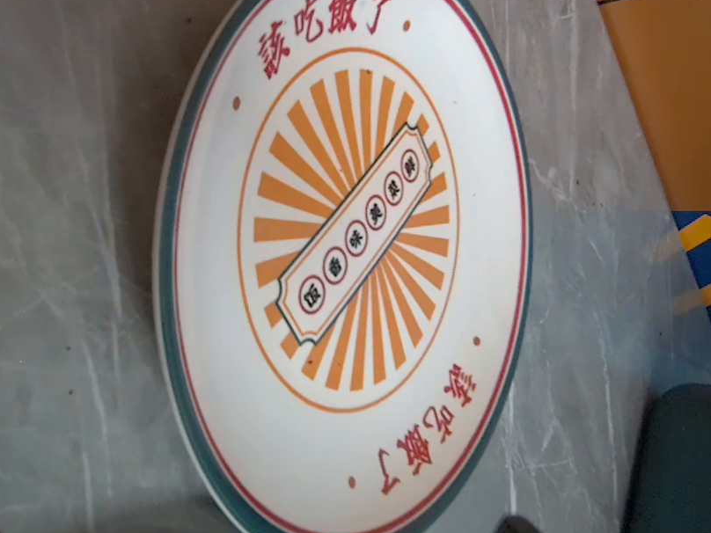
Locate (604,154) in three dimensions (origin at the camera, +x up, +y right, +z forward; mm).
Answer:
(63, 141, 377)

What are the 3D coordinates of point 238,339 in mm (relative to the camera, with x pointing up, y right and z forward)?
(-19, -34, 163)

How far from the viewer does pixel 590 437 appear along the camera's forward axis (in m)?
0.376

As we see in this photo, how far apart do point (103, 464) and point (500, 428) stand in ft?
0.661

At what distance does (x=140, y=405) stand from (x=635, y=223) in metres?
0.361

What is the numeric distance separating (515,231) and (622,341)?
0.182 m

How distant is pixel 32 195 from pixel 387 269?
0.126m

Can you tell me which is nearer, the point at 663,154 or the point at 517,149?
the point at 517,149

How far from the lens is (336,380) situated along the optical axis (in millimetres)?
201

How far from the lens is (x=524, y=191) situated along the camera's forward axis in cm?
26.4

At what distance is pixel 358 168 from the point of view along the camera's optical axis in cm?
20.1

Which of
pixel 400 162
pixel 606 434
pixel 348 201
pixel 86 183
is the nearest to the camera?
pixel 86 183

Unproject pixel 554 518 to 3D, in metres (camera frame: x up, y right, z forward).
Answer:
(-0.121, 0.098, 0.345)

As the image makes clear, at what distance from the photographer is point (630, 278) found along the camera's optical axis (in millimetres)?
416

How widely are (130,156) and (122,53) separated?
24 mm

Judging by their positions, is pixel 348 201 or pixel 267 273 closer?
pixel 267 273

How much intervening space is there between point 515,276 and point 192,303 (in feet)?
0.531

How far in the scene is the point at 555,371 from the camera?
13.29 inches

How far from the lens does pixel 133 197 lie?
0.142 m

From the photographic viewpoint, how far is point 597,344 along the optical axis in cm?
37.9

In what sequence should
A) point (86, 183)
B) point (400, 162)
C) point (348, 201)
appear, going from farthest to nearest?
point (400, 162)
point (348, 201)
point (86, 183)

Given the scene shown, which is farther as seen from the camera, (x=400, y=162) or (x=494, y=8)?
(x=494, y=8)

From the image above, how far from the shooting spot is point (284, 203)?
17.6 centimetres
